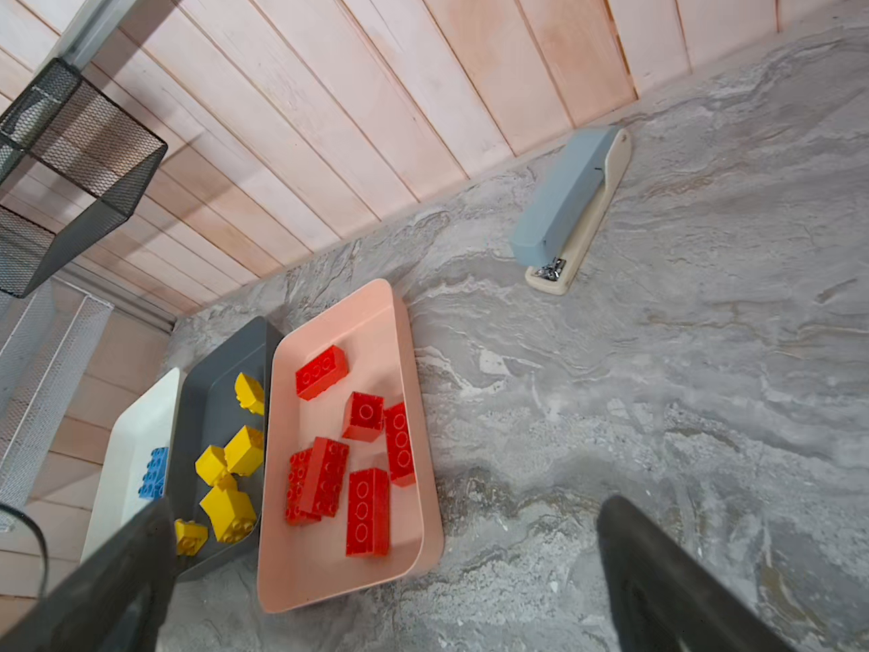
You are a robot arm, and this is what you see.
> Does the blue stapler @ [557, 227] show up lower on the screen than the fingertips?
No.
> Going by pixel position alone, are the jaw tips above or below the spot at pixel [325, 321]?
In the photo, the jaw tips are below the spot at pixel [325, 321].
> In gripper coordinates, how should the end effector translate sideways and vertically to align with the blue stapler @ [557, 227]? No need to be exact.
Move the gripper 0.15 m right and 0.05 m down.
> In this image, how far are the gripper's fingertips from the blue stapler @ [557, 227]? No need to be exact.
0.33 m, roughly.
